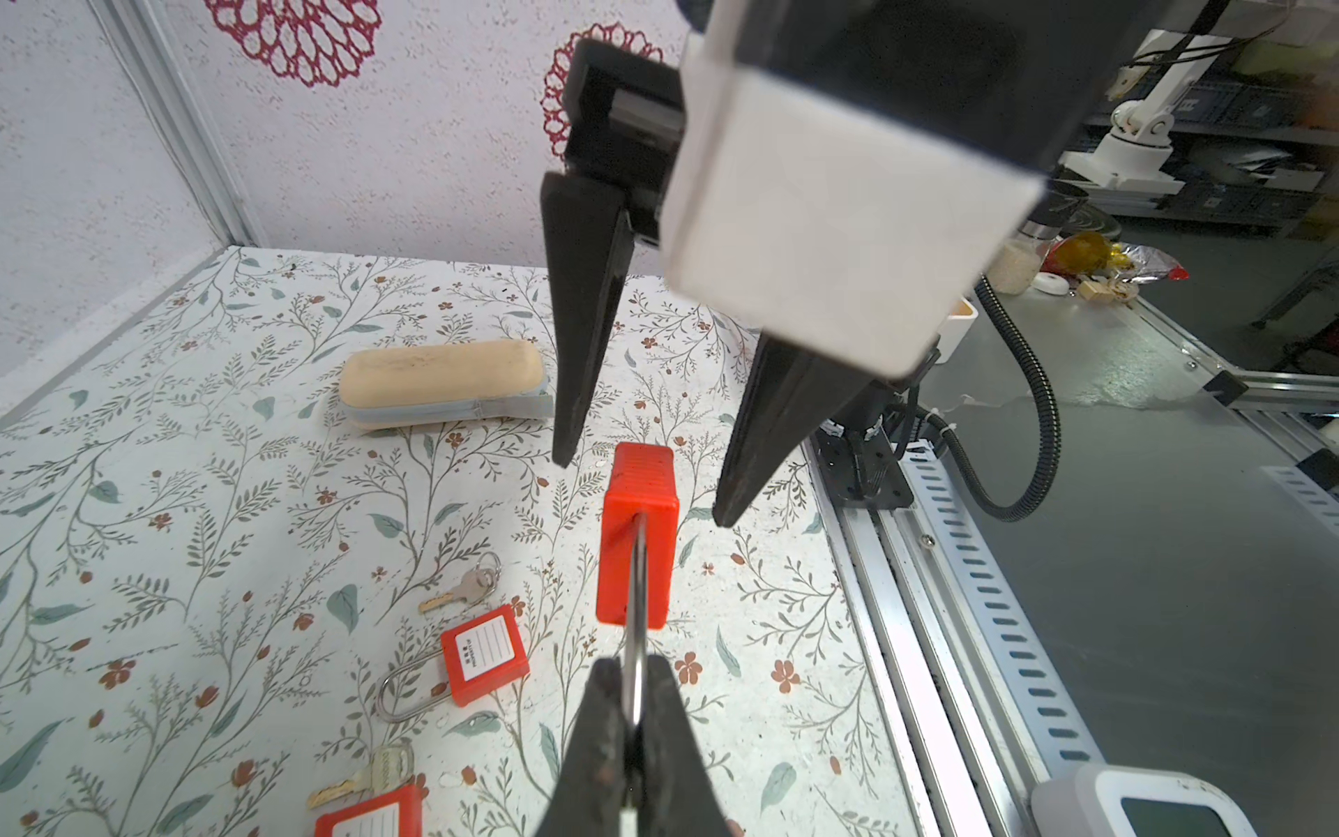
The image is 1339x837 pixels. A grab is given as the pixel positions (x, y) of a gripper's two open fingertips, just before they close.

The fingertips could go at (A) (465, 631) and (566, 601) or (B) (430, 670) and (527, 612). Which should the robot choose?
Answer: B

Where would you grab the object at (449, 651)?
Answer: [[432, 684], [538, 634]]

